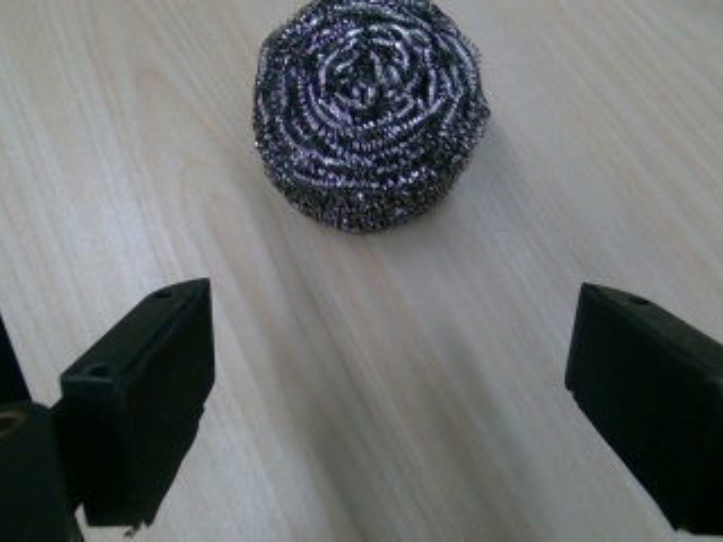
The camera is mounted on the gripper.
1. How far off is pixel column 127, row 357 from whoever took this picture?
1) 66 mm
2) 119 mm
1)
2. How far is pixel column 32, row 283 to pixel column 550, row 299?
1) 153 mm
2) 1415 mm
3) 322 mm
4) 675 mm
1)
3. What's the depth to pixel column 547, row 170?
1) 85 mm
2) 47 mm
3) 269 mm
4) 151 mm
4)
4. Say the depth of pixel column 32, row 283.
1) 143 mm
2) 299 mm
1)
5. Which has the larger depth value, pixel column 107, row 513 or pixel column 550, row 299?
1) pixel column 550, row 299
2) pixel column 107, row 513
1)
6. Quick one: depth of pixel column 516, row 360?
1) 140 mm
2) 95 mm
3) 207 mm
1)
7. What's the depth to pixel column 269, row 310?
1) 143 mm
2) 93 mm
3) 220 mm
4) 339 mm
1)
